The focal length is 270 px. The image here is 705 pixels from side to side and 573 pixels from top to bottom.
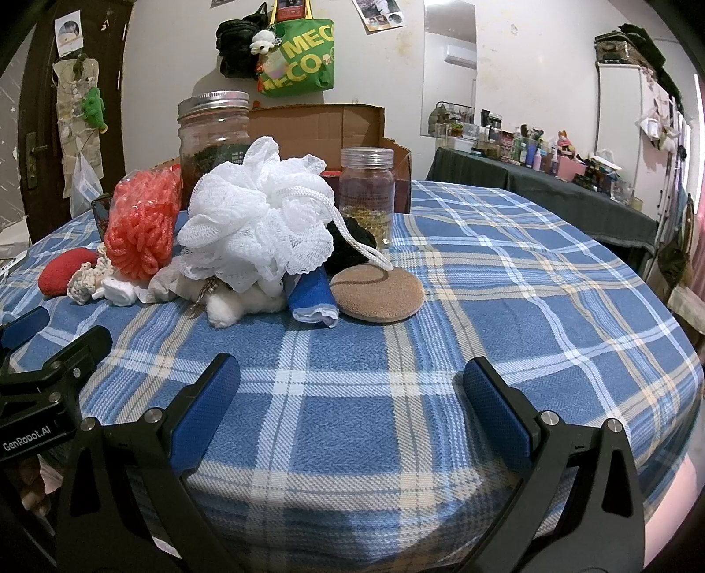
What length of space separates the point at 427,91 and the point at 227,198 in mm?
1396

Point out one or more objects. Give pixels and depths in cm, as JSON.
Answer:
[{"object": "cardboard box", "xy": [317, 128], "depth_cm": 46.0}, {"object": "blue rolled cloth", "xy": [310, 298], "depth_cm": 13.3}, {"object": "smaller jar", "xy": [368, 190], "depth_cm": 19.2}]

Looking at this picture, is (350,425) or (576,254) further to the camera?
(576,254)

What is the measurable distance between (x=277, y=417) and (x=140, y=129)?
1.82 m

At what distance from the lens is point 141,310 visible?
137mm

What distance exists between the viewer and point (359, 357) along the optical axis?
11.8 cm

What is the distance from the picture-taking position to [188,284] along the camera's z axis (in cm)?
14.2

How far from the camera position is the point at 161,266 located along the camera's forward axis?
151 millimetres

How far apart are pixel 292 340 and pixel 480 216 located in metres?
0.29

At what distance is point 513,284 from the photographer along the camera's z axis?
172mm

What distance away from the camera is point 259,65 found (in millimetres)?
853

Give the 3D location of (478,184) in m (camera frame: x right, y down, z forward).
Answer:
(0.452, -0.341, 0.842)

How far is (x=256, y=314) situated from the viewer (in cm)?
14.1

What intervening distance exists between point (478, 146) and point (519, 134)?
315 millimetres

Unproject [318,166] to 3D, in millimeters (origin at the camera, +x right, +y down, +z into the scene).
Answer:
(-18, -67, 148)

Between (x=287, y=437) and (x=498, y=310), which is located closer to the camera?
(x=287, y=437)

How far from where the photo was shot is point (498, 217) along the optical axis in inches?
12.61

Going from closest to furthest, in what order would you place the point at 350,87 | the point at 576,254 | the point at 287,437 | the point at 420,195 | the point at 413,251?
the point at 287,437 → the point at 413,251 → the point at 576,254 → the point at 420,195 → the point at 350,87
